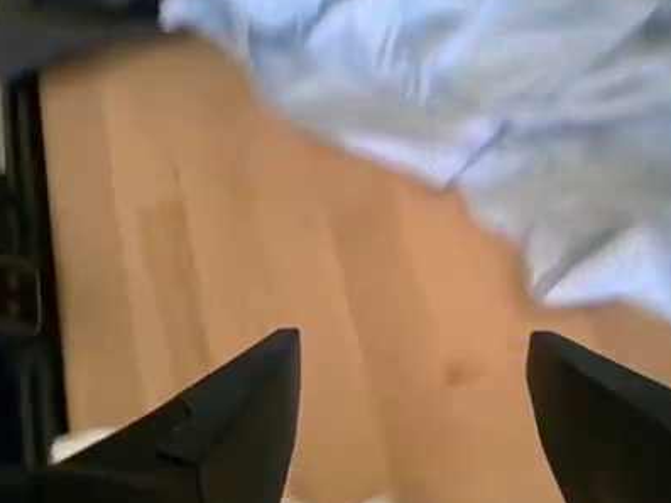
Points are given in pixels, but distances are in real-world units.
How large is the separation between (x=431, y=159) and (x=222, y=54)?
0.187m

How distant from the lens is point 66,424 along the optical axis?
13.91 inches

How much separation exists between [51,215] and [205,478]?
392 mm

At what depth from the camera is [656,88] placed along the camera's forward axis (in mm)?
330

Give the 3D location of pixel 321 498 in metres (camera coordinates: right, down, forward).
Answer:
(-0.008, 0.147, 0.322)

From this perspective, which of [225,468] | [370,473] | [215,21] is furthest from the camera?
[215,21]

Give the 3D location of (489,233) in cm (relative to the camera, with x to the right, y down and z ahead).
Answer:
(10.2, -1.2, 35.6)

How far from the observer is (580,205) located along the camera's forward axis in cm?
33.6

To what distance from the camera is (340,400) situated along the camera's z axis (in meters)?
0.336

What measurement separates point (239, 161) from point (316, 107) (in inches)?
2.64

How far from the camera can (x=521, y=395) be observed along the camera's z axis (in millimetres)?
325

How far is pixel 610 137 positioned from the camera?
0.349m

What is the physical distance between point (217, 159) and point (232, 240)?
0.066m

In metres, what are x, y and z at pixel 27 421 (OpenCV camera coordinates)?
(-0.194, 0.108, 0.356)

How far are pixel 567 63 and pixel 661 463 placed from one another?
0.329 m

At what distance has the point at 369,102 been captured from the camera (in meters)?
0.382

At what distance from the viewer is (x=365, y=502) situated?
31.9cm

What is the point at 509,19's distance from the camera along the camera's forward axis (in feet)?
1.143

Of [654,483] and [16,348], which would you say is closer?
[654,483]

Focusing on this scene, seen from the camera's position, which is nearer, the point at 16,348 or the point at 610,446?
the point at 610,446

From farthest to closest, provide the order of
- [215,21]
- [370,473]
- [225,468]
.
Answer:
[215,21]
[370,473]
[225,468]

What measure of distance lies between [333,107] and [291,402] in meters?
0.321

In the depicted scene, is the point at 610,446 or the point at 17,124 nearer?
the point at 610,446
